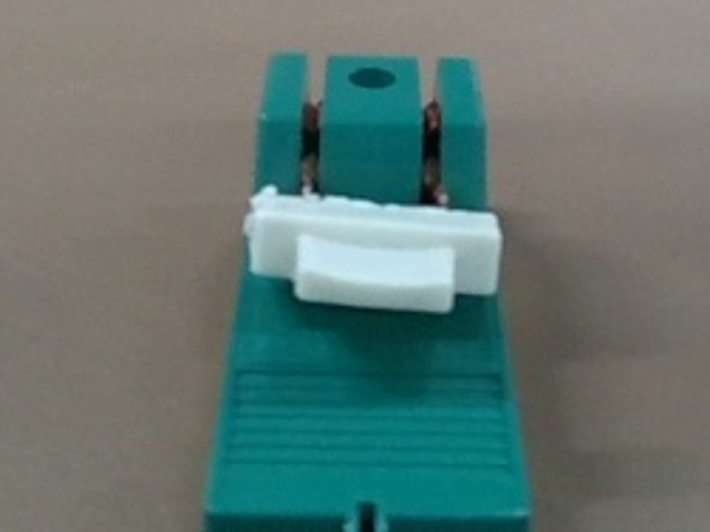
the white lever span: 3.7 cm
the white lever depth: 16.1 cm
